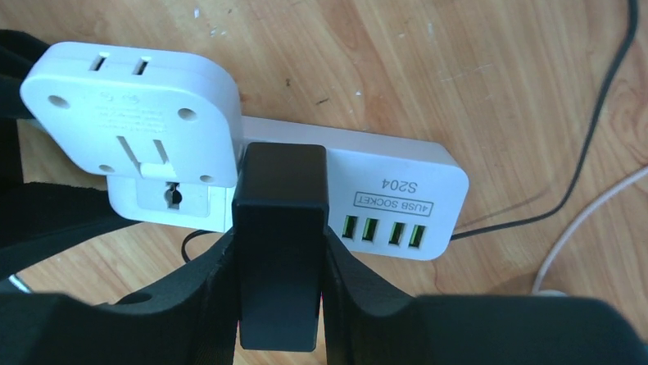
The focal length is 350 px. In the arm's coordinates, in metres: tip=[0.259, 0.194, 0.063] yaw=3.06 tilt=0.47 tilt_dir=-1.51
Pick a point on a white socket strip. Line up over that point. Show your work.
White socket strip: pixel (142, 119)
Spot straight below the gripper: (283, 233)
Error right in the image ≈ -0.040 m
Error up in the image ≈ 0.053 m
Image right, in the arm's axes = (cos(yaw), sin(yaw)) = (cos(3.06), sin(3.06)) = (-0.997, 0.082)
Image up, in the arm's axes = (-sin(yaw), cos(yaw)) = (-0.082, -0.997)
Move = error right * image right + error up * image up = -0.040 * (-0.997, 0.082) + 0.053 * (-0.082, -0.997) = (0.036, -0.056) m
New position = tip + move = (0.259, 0.194) + (0.036, -0.056) = (0.295, 0.138) m
Distance to move = sqrt(0.036^2 + (-0.056)^2) = 0.067 m
Lined up before moving (within 0.02 m)? 0.067 >= 0.02, so no
